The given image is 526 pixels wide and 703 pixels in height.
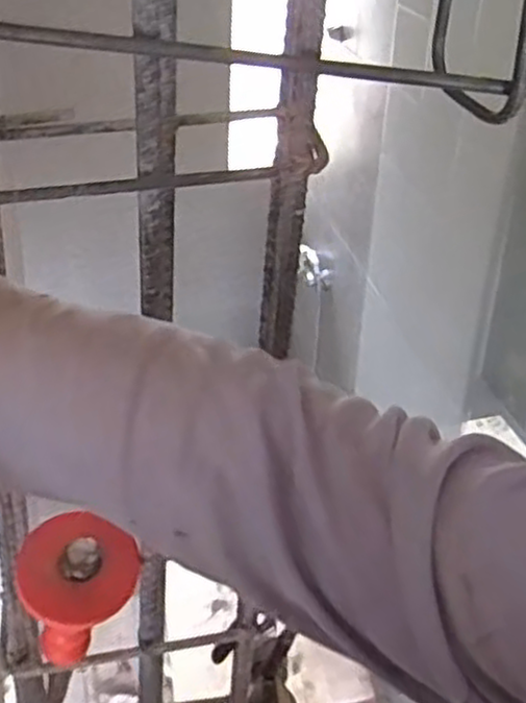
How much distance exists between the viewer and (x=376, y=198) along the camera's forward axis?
1.99 metres

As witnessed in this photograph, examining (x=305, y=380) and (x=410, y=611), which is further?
(x=305, y=380)

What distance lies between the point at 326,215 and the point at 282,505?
7.047ft

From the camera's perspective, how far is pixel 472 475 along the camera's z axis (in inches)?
11.21

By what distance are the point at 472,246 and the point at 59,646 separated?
4.632 feet

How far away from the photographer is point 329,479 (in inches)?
12.04

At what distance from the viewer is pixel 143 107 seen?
0.35m

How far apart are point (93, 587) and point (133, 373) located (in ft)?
0.84

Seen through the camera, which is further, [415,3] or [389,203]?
[389,203]

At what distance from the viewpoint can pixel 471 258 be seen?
1.81m

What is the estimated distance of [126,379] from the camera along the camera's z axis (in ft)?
1.06

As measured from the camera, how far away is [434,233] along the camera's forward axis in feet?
6.10

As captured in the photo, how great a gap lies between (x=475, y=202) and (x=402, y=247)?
0.34 m

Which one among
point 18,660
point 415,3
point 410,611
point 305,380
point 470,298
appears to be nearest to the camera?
point 410,611

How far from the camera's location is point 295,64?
35.3 cm

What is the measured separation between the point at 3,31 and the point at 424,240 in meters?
1.69

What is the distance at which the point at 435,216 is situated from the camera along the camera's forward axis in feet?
5.97

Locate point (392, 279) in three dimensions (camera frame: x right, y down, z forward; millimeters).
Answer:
(361, -209, 2096)

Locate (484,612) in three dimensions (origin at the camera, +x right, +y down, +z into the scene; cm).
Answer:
(7.1, 7.8, 26.2)

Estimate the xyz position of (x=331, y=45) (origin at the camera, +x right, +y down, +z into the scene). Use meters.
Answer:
(0.209, -0.919, 2.130)

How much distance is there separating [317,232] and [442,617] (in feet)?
7.53

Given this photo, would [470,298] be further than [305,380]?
Yes

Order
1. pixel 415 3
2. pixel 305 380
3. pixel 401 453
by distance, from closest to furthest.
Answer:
pixel 401 453 → pixel 305 380 → pixel 415 3
